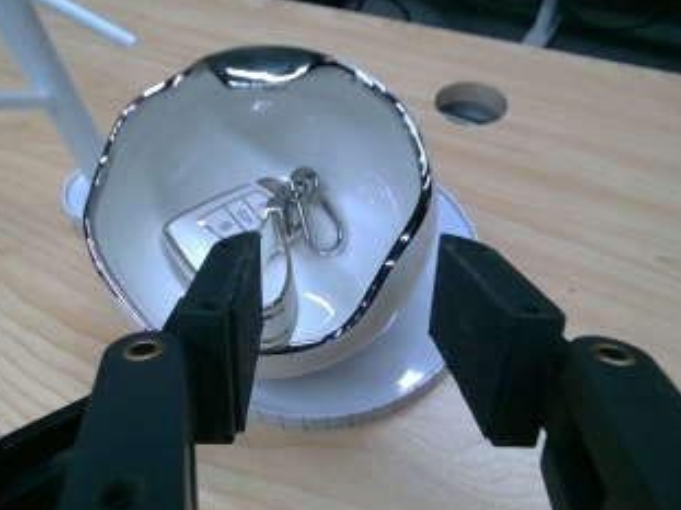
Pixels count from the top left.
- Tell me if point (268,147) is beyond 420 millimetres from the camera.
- No.
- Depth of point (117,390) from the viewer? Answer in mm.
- 59 millimetres.
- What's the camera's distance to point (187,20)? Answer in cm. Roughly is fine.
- 44 centimetres.
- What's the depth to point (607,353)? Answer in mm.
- 72 millimetres.
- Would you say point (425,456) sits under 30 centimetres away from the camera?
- Yes.
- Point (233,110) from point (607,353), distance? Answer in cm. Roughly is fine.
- 19 centimetres.
